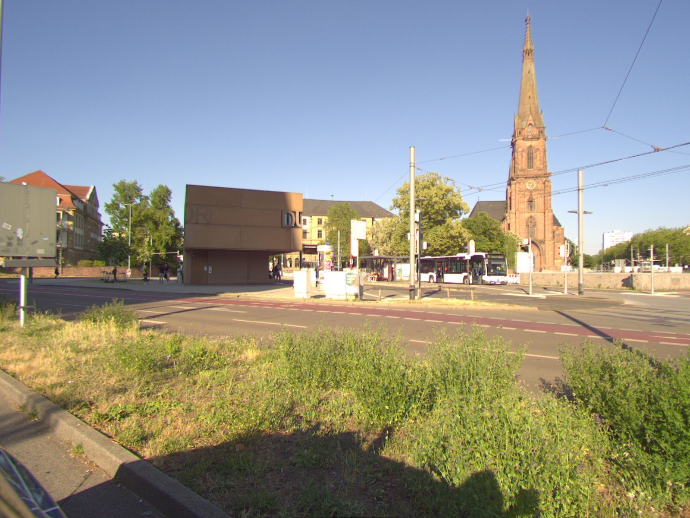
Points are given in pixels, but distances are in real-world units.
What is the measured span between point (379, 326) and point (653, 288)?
33.1m

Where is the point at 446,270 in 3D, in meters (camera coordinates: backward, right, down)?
(-41.85, 9.96, 1.07)

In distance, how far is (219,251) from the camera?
1323 inches

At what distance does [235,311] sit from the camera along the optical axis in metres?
15.3

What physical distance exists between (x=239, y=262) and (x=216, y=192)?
6.69 metres

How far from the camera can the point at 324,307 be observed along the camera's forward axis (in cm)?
1649

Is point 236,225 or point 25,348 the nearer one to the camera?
point 25,348

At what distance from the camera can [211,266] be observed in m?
36.7

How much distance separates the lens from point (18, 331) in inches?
379

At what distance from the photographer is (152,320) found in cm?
1349

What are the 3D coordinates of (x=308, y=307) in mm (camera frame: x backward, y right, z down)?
(-16443, -1366, 1811)

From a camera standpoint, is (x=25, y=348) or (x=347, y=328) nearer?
(x=25, y=348)

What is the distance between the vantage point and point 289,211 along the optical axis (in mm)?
35639

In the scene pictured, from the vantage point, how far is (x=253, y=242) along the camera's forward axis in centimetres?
3453

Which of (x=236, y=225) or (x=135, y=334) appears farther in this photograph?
(x=236, y=225)

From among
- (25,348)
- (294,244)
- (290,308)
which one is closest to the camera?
(25,348)

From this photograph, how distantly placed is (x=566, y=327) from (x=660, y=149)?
7472 millimetres

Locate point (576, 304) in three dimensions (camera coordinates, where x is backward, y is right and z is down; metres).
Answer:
(-19.89, 10.87, 2.08)

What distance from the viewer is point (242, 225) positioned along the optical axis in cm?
3427

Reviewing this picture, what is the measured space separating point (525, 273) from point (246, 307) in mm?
36483

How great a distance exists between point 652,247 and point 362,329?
29.3m

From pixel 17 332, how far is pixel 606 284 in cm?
4027

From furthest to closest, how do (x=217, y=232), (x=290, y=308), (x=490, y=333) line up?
(x=217, y=232) > (x=290, y=308) > (x=490, y=333)
